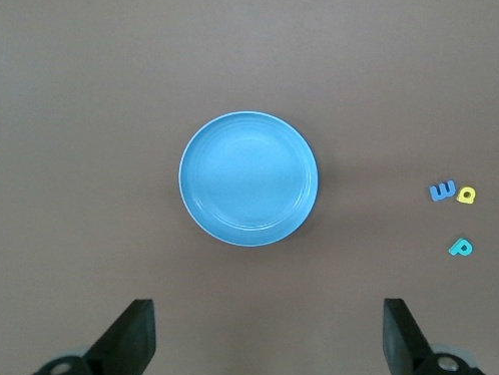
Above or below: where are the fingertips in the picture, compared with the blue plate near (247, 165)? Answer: The fingertips appear below the blue plate near (247, 165) in the picture.
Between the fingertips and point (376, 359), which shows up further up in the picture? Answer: The fingertips are further up in the picture.
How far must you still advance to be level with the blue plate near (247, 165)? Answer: The blue plate near (247, 165): 41.0 centimeters.
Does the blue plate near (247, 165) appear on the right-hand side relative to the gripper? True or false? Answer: false
